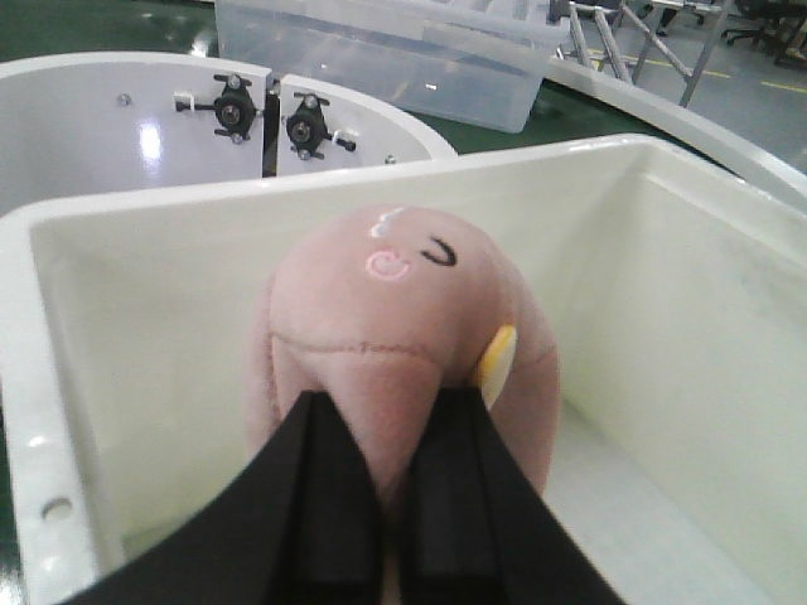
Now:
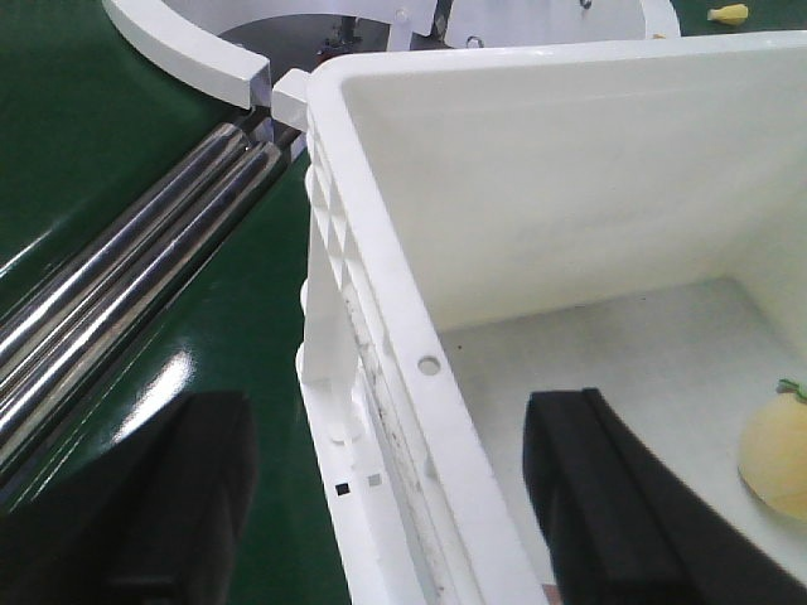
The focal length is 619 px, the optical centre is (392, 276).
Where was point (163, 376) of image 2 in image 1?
out of view
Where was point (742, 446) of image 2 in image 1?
hidden
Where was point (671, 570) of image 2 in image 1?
on the gripper
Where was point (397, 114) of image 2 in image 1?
[114, 252]
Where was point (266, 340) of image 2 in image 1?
hidden
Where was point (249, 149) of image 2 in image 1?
hidden
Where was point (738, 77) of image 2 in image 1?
[471, 191]
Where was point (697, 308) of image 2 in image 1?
hidden
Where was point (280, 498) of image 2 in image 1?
out of view
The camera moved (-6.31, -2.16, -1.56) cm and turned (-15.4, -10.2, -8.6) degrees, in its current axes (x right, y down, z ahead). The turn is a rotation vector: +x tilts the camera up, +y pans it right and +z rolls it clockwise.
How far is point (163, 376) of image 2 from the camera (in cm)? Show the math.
Same point in image 1: out of view, so can't triangulate
Depth ≈ 40.7 cm
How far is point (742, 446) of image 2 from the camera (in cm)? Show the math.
Same point in image 1: hidden, so can't triangulate
Depth ≈ 40.6 cm
